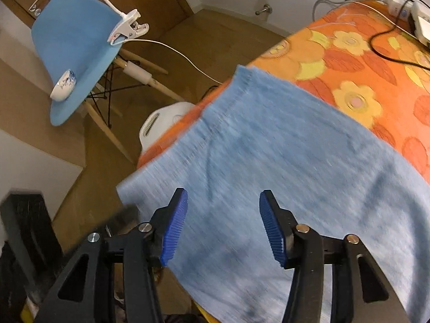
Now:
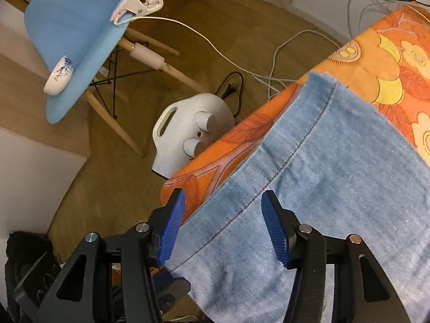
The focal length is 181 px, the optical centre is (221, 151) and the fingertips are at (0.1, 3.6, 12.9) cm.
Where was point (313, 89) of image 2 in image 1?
[238, 76]
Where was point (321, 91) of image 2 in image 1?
[243, 77]
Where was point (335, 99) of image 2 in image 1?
[254, 81]
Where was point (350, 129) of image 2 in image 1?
[265, 99]
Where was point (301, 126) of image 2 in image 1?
[226, 101]
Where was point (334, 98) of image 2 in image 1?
[252, 80]
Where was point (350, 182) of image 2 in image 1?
[265, 134]
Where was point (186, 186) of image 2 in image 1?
[154, 153]
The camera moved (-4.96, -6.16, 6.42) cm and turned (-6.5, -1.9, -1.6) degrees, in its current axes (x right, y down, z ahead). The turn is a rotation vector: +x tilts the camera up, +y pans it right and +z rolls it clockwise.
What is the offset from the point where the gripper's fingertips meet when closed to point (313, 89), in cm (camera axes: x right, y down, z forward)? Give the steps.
Same point in image 1: (238, 76)
Lens distortion: too large to triangulate
Estimated depth ≈ 13.5 cm
Right of the camera ≈ 7.9 cm
Down from the camera ≈ -5.4 cm
From the fingertips = (right, down, depth) − fingertips = (7.9, -5.4, 13.5) − (0.1, 3.6, 12.9) = (7.8, -9.0, 0.6) cm
Would the fingertips close on that exact spot? no
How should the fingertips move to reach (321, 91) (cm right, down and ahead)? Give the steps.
Same point in image 1: (243, 77)
Lens distortion: too large to triangulate
Estimated depth ≈ 13.1 cm
Right of the camera ≈ 8.6 cm
Down from the camera ≈ -5.1 cm
From the fingertips = (right, down, depth) − fingertips = (8.6, -5.1, 13.1) − (0.1, 3.6, 12.9) = (8.5, -8.7, 0.2) cm
Would the fingertips close on that exact spot? no
